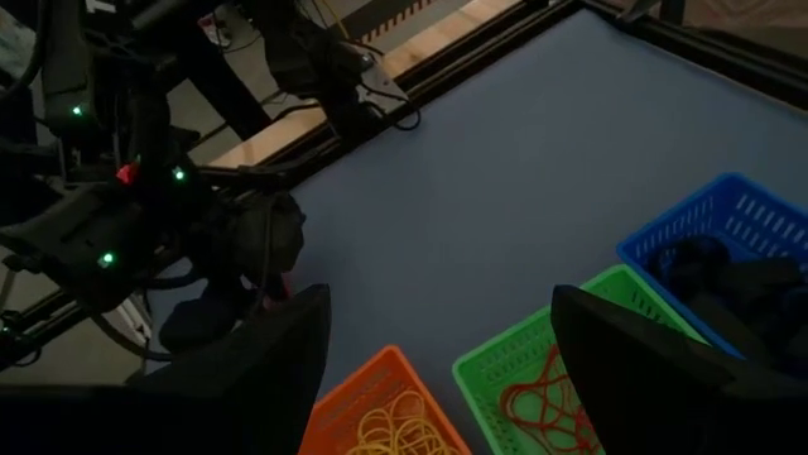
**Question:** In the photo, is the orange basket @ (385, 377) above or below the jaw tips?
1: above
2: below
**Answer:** 2

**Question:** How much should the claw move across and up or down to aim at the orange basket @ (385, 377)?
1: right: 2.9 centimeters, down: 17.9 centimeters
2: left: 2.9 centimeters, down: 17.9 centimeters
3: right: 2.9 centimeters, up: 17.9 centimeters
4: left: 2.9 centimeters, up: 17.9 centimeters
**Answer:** 2

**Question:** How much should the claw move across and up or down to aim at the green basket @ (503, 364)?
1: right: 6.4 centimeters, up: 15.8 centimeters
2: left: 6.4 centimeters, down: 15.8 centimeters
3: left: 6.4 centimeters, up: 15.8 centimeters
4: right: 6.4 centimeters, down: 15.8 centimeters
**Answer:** 4

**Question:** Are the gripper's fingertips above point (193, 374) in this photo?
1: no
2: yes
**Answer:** 2

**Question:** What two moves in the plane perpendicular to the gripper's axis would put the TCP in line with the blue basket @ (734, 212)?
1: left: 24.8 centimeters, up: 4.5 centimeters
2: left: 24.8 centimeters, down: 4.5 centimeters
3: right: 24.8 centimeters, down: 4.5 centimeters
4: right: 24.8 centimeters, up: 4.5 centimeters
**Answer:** 3

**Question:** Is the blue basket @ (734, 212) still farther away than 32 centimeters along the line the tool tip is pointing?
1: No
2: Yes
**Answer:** 1

